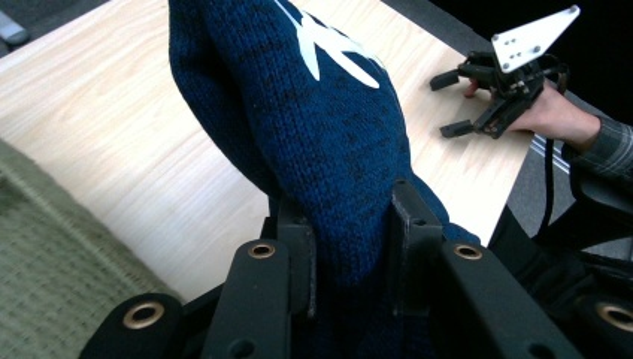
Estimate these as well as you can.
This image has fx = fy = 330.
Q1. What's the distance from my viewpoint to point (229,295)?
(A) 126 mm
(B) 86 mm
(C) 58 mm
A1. C

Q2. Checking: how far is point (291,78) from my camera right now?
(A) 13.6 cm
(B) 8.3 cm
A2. B

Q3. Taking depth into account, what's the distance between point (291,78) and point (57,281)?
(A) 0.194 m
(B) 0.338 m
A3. B

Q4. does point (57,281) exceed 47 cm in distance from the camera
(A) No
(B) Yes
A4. A

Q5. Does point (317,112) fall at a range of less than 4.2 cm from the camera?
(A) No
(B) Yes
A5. A

